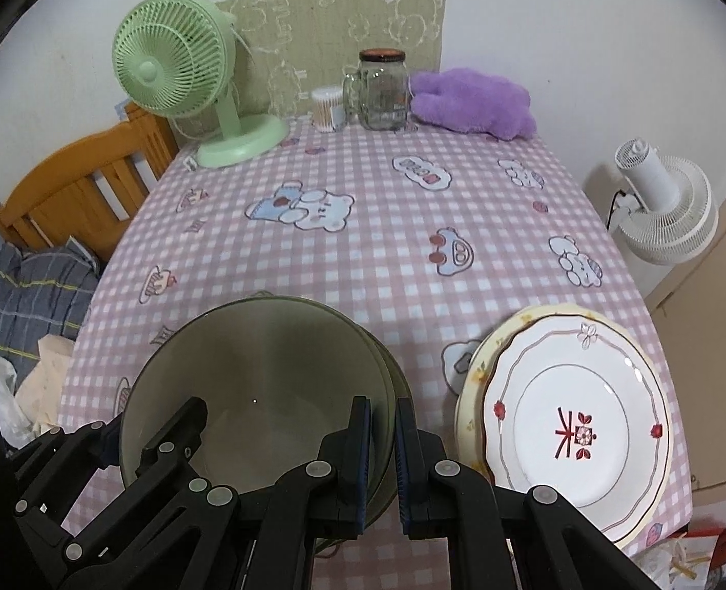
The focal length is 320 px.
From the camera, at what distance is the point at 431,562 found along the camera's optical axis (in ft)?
0.517

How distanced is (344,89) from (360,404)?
0.493m

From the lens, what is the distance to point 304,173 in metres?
0.415

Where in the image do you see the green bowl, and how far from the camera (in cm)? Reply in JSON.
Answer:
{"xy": [257, 386], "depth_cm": 16.1}

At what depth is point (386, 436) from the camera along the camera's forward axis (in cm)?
10.5

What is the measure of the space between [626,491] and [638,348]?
0.121 metres

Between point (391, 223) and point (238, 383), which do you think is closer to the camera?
point (238, 383)

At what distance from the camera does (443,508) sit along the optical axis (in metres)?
0.062

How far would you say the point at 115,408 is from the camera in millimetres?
229

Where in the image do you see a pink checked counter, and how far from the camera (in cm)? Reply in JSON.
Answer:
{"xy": [360, 263], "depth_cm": 31.3}

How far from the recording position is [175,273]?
12.71 inches

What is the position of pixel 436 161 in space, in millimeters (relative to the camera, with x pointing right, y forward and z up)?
(104, 426, 198)

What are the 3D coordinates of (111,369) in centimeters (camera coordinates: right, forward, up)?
(-27.3, 25.4, -7.0)

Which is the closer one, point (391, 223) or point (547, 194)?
point (391, 223)

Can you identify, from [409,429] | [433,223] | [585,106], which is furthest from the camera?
[585,106]

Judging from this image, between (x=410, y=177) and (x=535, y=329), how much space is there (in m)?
0.271

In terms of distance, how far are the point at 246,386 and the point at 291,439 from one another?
0.124 feet

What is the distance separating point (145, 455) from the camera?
0.093 meters

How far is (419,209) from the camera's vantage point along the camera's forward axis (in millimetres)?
358
